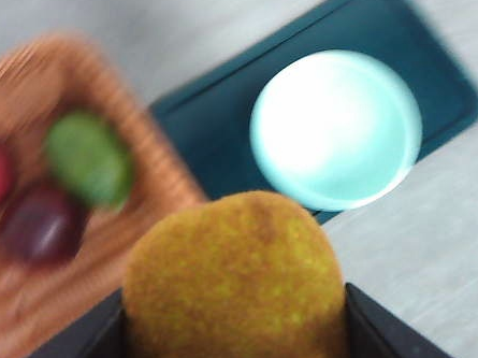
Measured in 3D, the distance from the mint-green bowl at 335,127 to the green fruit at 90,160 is 20.5 cm.
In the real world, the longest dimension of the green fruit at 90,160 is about 7.6 cm.
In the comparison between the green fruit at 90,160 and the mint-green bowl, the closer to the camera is the green fruit.
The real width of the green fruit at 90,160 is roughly 5.3 cm.
